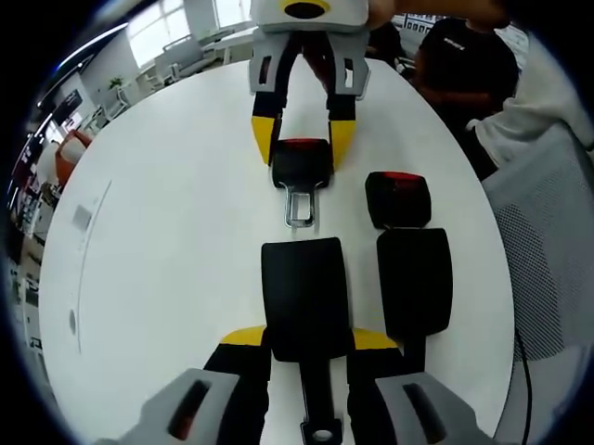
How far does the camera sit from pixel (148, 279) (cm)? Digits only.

13.5

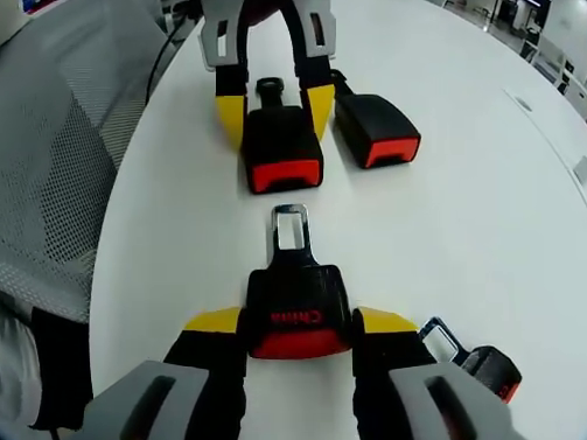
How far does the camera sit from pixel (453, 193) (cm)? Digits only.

18.0

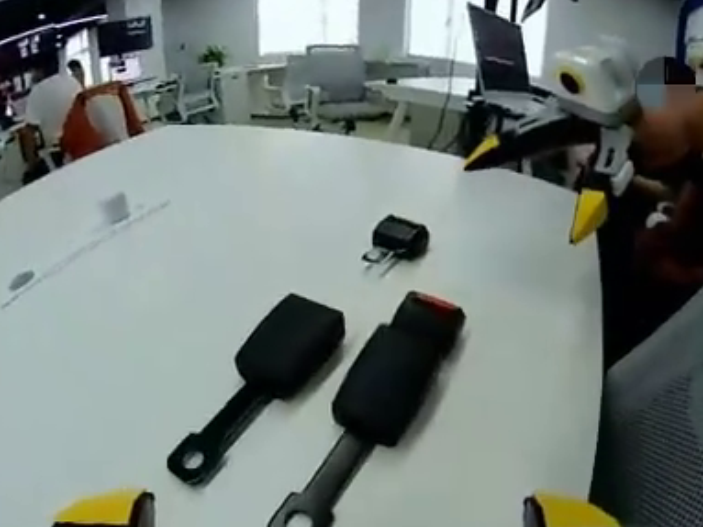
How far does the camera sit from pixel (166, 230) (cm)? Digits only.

43.3

